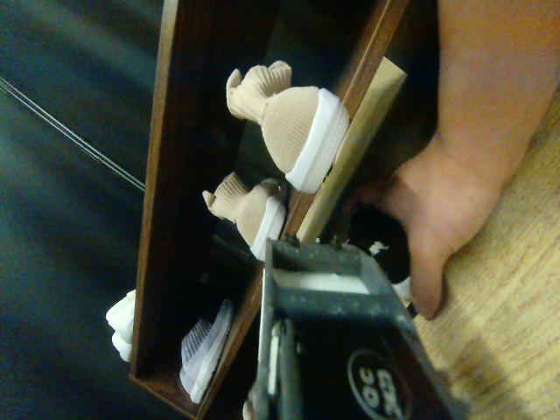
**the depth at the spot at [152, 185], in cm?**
24.3 centimetres

